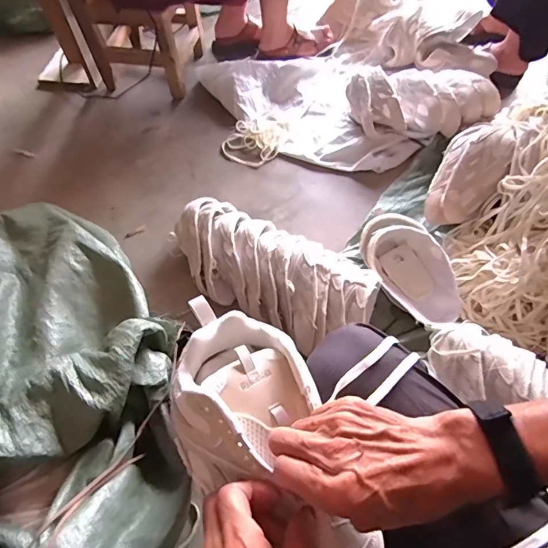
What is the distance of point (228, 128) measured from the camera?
1273 millimetres

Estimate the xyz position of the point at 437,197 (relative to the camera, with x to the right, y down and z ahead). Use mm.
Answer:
(375, -176, 983)

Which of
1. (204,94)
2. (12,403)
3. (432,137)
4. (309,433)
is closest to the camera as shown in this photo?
(309,433)

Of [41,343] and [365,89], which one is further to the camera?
[365,89]

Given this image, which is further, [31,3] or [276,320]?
[31,3]

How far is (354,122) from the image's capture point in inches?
50.40

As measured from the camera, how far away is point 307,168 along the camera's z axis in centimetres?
118.3

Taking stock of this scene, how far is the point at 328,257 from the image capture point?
0.871m

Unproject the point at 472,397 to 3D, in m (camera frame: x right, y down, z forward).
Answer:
(0.337, 0.209, 0.728)

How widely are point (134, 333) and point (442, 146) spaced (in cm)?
98.2

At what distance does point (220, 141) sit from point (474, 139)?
677 mm

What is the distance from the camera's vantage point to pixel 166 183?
3.897 feet

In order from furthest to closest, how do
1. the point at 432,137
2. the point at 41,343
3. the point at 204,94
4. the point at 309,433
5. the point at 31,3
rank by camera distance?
the point at 31,3
the point at 204,94
the point at 432,137
the point at 41,343
the point at 309,433

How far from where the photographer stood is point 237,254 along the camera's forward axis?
90.2 centimetres

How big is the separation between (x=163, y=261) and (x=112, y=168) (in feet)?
1.288

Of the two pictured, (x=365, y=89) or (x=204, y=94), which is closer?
(x=365, y=89)

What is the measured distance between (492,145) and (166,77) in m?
0.935

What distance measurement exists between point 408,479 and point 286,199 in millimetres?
885

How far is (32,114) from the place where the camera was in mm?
1364

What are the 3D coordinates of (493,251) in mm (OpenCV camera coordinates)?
(470, -49, 917)

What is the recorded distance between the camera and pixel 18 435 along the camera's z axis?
2.070ft

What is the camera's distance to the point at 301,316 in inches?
32.99

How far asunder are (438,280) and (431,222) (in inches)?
6.39
